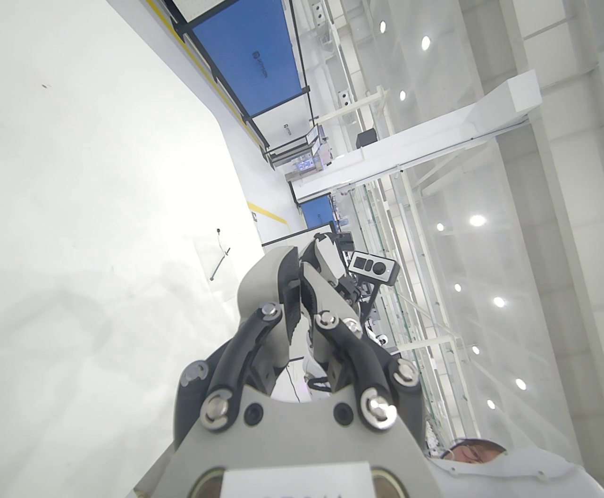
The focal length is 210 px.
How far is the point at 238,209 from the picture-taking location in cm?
50.6

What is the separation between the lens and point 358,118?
396.8 centimetres

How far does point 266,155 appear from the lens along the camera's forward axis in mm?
2588

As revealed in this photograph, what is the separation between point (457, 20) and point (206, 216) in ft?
15.020

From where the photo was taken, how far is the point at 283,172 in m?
3.296

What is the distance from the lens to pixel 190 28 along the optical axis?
1.472 m

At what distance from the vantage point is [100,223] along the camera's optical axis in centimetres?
20.5

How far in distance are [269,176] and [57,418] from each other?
264.3cm

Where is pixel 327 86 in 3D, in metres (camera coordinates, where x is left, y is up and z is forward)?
(-0.559, 3.209, 3.990)

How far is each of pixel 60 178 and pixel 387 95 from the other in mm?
4662

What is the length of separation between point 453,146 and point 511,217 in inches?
50.09

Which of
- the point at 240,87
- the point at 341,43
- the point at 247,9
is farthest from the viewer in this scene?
the point at 341,43

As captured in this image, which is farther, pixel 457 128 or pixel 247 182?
pixel 457 128

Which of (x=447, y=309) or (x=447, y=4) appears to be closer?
(x=447, y=4)

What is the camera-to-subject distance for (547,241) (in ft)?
8.713

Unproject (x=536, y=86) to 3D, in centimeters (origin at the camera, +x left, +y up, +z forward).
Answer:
(-261.2, 185.9, 230.3)

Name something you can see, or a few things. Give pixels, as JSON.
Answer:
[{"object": "small spare tie", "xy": [218, 267]}]

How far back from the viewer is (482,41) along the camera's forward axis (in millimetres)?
2757
